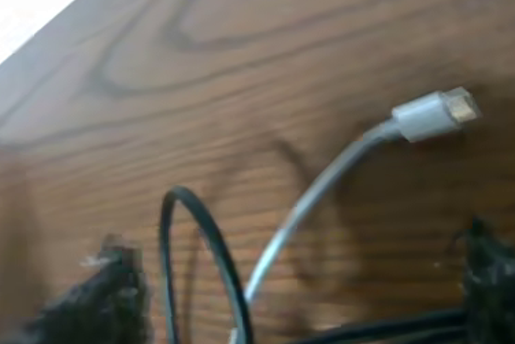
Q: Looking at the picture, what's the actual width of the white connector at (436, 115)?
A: Around 13 mm across.
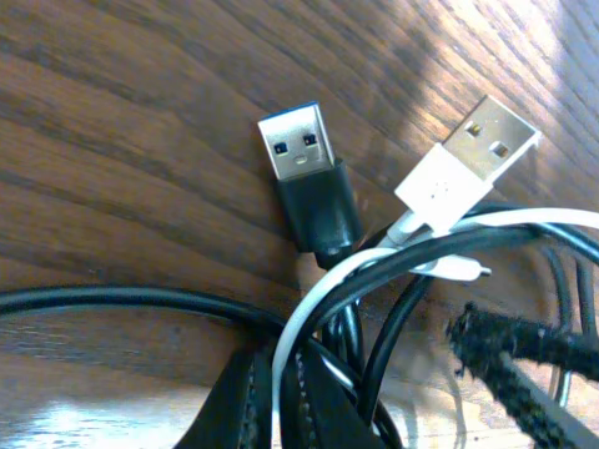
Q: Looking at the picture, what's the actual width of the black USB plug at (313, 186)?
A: Around 14 mm across.
